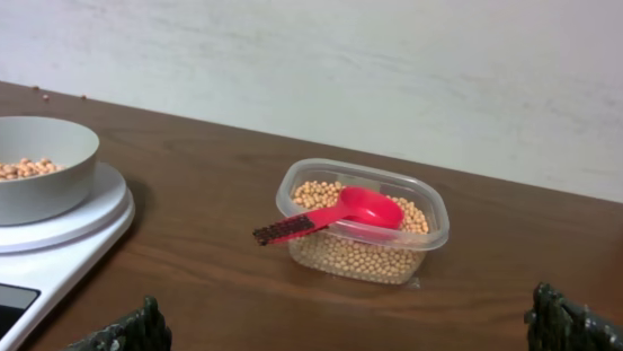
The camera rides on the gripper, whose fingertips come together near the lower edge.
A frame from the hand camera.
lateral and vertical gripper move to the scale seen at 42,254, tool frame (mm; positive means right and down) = -227, 80
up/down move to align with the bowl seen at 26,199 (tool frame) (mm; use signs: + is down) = 35
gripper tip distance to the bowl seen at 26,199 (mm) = 281
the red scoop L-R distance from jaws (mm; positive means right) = 22
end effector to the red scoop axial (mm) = 246
